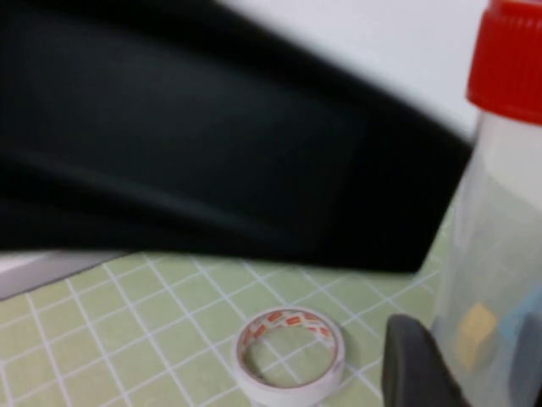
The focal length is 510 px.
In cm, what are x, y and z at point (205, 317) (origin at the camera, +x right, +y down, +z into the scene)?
(-5.3, 9.8, 46.3)

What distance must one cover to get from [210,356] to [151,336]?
0.198 feet

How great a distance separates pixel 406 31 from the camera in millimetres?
575

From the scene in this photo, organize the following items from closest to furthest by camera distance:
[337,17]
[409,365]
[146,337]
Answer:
[409,365], [146,337], [337,17]

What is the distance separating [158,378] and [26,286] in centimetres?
19.3

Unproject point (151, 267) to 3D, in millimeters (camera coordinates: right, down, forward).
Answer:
(-117, 60, 528)

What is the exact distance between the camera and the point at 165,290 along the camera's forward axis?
497 mm

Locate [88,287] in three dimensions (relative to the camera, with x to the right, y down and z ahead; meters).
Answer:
(-0.175, 0.077, 0.511)

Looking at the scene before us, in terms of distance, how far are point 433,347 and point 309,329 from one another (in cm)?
35.5

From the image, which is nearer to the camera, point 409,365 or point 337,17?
point 409,365

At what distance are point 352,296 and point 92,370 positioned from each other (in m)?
0.233

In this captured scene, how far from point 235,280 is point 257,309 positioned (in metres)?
0.047

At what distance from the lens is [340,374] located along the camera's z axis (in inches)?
15.61

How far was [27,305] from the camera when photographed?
1.625ft

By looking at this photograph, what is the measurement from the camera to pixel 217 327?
1.483ft

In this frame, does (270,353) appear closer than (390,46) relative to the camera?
Yes

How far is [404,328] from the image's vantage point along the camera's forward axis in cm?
10.4

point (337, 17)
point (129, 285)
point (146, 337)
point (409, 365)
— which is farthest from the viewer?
point (337, 17)

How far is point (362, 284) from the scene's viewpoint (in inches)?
19.04

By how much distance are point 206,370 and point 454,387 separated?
355mm

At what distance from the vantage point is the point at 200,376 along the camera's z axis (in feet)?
1.345

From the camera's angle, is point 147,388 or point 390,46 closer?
point 147,388

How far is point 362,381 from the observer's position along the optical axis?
0.396 metres
